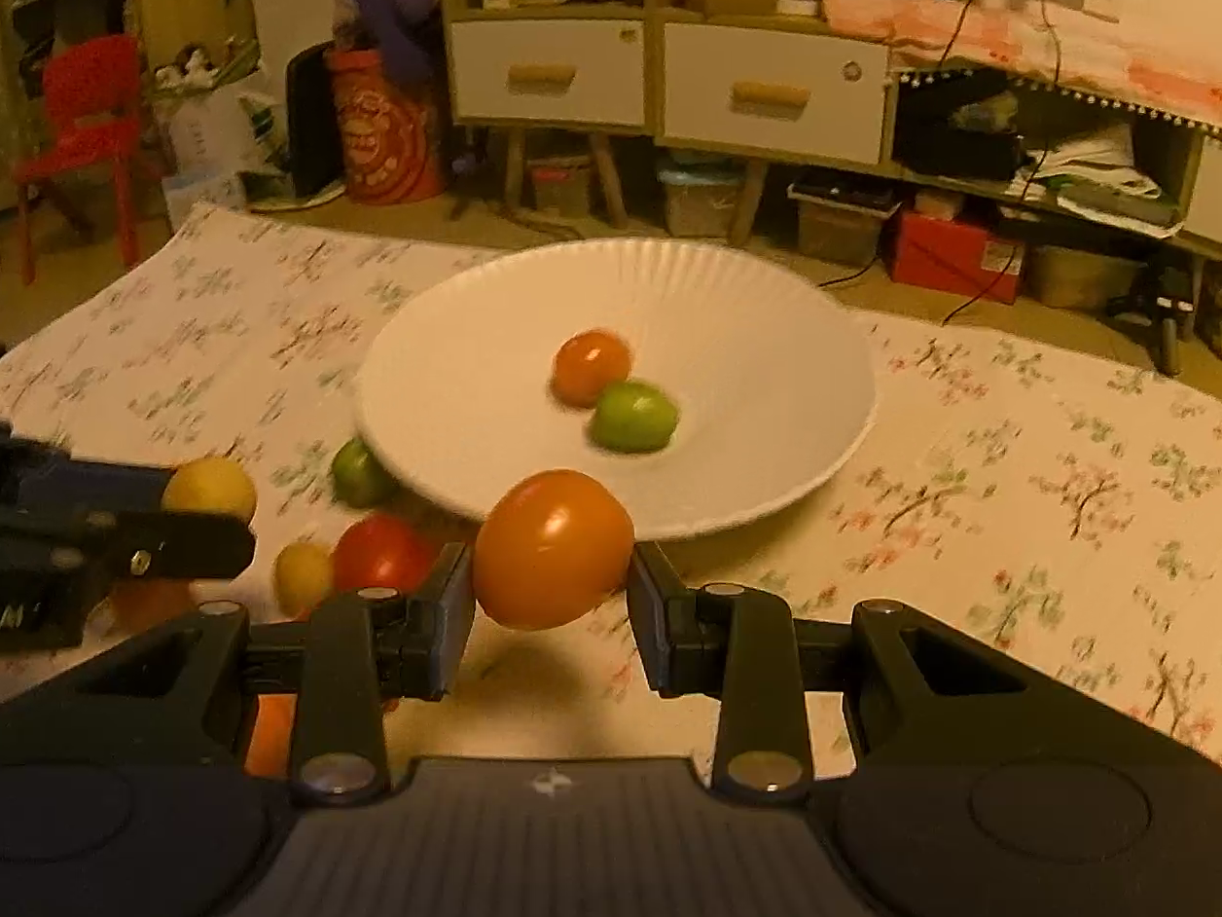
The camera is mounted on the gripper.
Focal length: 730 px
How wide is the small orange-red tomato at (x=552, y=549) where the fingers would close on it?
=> 3.4 centimeters
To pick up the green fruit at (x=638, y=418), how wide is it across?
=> 3.2 centimeters
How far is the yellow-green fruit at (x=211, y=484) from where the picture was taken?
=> 17.6 centimeters
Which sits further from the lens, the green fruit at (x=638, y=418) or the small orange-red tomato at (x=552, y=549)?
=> the green fruit
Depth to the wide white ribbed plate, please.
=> 30.4 centimeters
